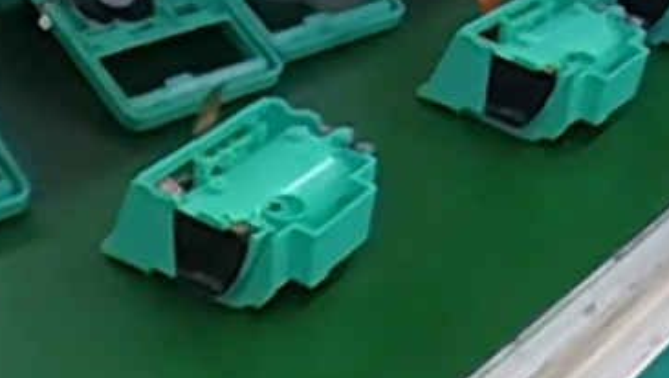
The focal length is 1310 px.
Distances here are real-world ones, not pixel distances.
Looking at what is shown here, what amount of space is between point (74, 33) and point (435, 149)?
0.16 meters

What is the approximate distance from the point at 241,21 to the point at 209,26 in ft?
0.05

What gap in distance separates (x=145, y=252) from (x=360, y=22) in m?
0.21

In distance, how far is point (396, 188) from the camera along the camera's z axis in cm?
50.8

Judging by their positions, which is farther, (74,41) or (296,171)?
(74,41)

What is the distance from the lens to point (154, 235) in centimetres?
45.0

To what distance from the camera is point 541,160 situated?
0.55 meters

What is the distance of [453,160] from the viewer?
0.54 meters

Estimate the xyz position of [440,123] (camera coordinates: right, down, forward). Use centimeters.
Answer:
(4.6, -2.8, 56.2)

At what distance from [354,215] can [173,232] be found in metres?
0.06

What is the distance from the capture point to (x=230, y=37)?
59.6cm

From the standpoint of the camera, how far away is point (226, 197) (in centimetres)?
44.0

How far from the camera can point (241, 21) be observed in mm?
599

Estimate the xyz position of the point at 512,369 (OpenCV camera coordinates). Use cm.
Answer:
(5.9, 5.9, 43.3)

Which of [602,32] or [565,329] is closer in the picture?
[565,329]

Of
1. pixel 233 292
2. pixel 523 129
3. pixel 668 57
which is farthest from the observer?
pixel 668 57

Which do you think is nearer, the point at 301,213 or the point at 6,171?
the point at 301,213

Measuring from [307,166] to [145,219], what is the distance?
0.06 m

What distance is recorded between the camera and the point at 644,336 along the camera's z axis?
45.0 cm

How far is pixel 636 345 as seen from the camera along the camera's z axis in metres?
0.45

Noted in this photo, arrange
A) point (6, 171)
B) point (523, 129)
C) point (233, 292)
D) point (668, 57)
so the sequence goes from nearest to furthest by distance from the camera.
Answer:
point (233, 292) < point (6, 171) < point (523, 129) < point (668, 57)

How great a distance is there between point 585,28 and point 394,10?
0.334 feet

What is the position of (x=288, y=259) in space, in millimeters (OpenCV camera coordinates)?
(-15, 23, 435)
